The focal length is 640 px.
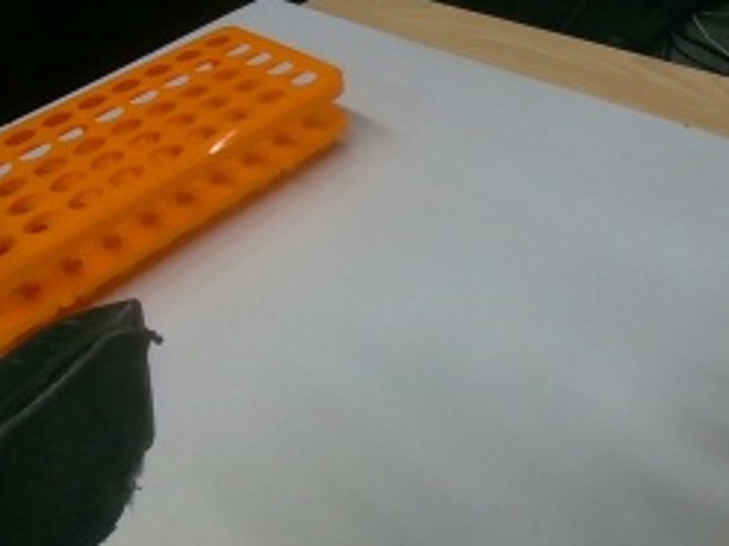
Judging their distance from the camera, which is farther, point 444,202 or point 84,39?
point 84,39

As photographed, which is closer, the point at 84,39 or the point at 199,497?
the point at 199,497

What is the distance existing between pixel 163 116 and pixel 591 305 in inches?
9.76

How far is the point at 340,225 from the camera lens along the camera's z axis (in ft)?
1.13

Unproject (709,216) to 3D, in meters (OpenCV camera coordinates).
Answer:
(0.167, -0.027, 0.303)

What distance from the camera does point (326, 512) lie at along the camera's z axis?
9.02 inches

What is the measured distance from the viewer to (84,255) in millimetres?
320

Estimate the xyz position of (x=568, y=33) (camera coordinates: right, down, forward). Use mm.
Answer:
(480, -563, 1505)

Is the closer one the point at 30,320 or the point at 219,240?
the point at 30,320

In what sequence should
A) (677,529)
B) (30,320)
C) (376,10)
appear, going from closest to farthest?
(677,529) → (30,320) → (376,10)

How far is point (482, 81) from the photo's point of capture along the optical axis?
42.6 cm

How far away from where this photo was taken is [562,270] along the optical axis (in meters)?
0.29

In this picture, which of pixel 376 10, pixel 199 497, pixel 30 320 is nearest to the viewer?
pixel 199 497

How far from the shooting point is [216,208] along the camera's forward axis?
13.61 inches

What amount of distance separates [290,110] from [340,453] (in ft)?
0.63

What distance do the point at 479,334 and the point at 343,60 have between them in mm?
281

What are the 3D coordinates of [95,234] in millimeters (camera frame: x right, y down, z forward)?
(-126, -18, 306)

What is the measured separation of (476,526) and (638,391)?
0.08m

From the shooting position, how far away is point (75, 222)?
0.984 ft

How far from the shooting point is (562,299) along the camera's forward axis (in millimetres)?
282

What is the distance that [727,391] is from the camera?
0.24 m

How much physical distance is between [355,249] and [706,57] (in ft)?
5.28

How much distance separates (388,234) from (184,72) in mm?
170
